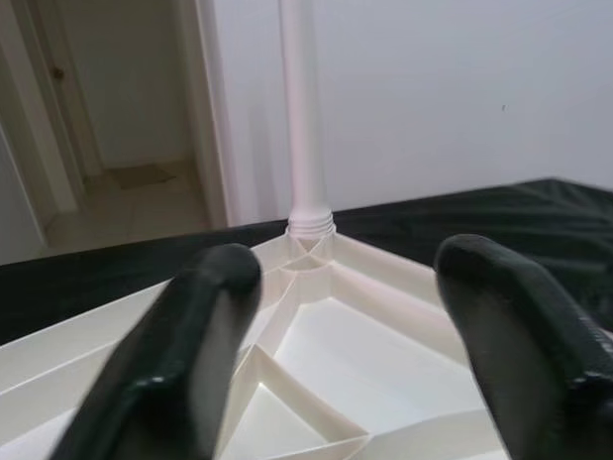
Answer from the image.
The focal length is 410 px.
Input: which one closer to camera, point column 325, row 261 or point column 257, row 443?
Output: Looks like point column 257, row 443.
Input: How far is point column 231, row 111 from where the picture was taken, in mm?
Output: About 619mm from the camera.
Input: Depth reading at point column 290, row 120, in mm?
Output: 388mm or so.
Input: closer one? point column 311, row 352 / point column 485, row 368
Output: Point column 485, row 368 is closer.
Input: Estimate the camera's range to point column 323, row 333. Report lengths in mm.
Output: It's about 338mm away.
Input: In three-dimensional space, how far apart are point column 257, row 443 and point column 290, row 120, in mm?
Output: Straight line: 276mm.
